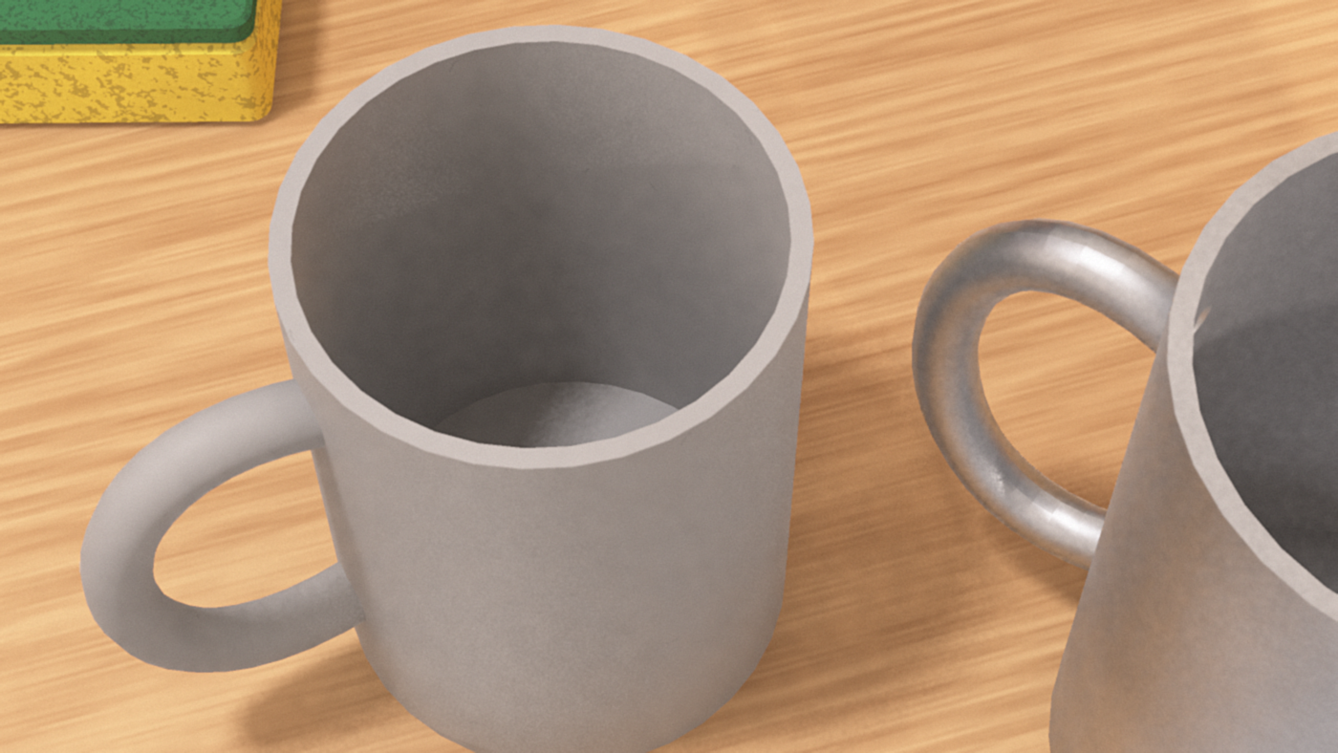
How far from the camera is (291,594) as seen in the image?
1.217 ft

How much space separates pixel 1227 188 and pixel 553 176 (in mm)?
142

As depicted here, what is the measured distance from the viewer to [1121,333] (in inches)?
16.85

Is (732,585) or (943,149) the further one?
(943,149)

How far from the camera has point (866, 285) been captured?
0.434 m

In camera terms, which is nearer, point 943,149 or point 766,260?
point 766,260

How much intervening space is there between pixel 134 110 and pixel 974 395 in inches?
6.86

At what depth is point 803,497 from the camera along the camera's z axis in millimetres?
410

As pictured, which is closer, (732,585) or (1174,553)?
(1174,553)

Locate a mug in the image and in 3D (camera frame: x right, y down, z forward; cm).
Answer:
(1176, 528), at (6.2, 1.9, 29.8)

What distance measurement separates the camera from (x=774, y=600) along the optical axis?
38.5cm

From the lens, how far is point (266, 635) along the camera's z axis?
366 mm

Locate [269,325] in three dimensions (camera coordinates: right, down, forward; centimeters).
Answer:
(-7.1, -0.9, 42.9)

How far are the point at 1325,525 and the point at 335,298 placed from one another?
0.167m

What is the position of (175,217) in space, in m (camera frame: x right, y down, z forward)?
(-0.090, -0.029, 0.442)

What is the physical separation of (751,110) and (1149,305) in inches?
2.39

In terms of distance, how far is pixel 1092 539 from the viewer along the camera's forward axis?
0.371 meters

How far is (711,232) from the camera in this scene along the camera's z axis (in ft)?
1.196
